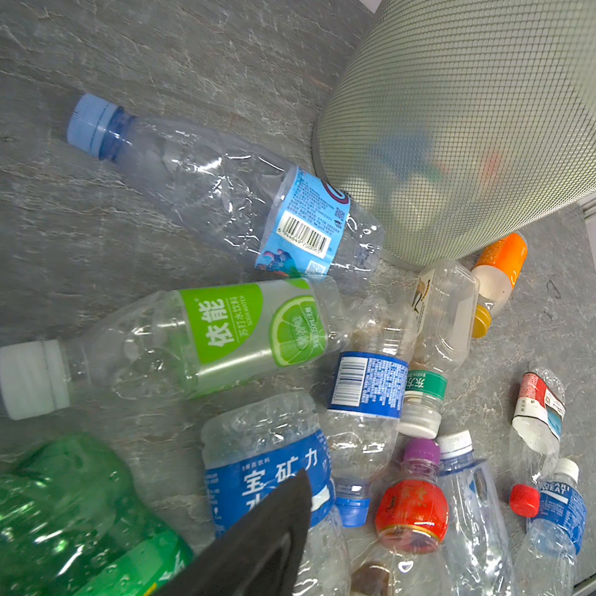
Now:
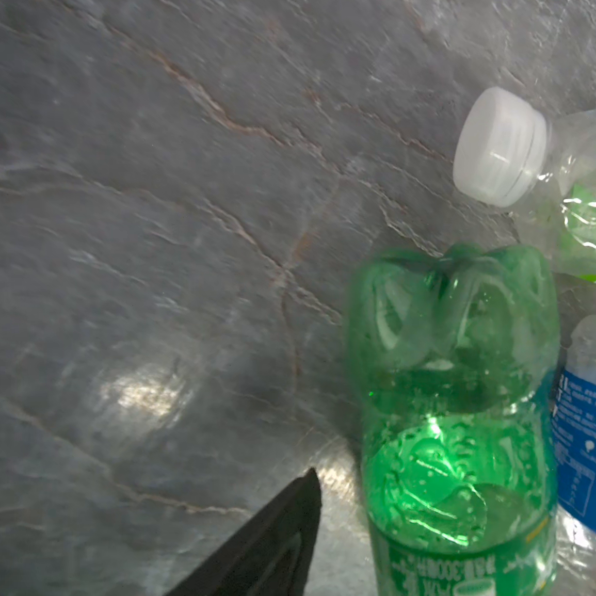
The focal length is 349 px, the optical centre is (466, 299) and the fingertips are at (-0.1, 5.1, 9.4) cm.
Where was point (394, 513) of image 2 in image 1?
out of view
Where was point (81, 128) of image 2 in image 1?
out of view
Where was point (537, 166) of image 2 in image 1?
[65, 376]
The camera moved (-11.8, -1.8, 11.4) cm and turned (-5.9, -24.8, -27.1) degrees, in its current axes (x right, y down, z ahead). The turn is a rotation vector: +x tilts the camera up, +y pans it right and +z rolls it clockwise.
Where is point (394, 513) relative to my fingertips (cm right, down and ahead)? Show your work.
Same point in image 1: out of view, so can't triangulate
Estimated depth ≈ 9.2 cm
Right of the camera ≈ -1.9 cm
Down from the camera ≈ 5.3 cm
From the fingertips = (right, down, depth) − fingertips = (-1.9, 5.3, 9.2) − (-0.1, 5.1, 9.4) = (-1.8, 0.2, -0.2) cm
If I closed now, would that point be between the fingertips? yes
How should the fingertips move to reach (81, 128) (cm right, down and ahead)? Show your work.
Same point in image 1: out of view, so can't triangulate
Estimated depth ≈ 9.6 cm
Right of the camera ≈ -10.6 cm
Down from the camera ≈ -4.4 cm
From the fingertips = (right, down, depth) − fingertips = (-10.6, -4.4, 9.6) − (-0.1, 5.1, 9.4) = (-10.5, -9.5, 0.2) cm
If I closed now, would that point be between the fingertips? no
